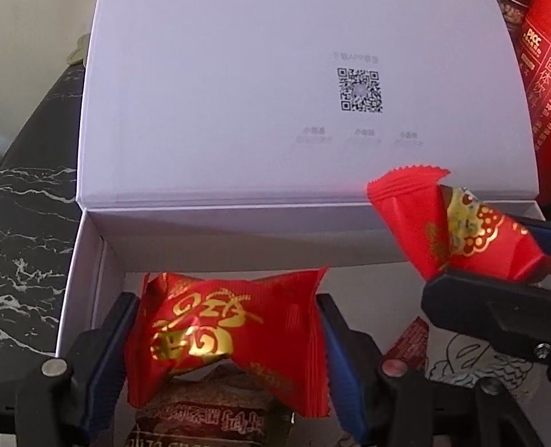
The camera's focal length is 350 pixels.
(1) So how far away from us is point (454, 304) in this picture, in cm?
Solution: The distance from the camera to point (454, 304) is 8.7 cm.
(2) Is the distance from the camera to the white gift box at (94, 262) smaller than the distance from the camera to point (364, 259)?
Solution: yes
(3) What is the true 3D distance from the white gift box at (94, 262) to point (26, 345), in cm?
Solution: The straight-line distance between the white gift box at (94, 262) and point (26, 345) is 7.3 cm.
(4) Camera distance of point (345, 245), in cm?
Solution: The camera is separated from point (345, 245) by 16.3 cm.
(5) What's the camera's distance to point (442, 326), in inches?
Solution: Looking through the camera, point (442, 326) is about 3.6 in away.
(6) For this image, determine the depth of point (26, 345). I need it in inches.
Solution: In this image, the depth of point (26, 345) is roughly 5.4 in.
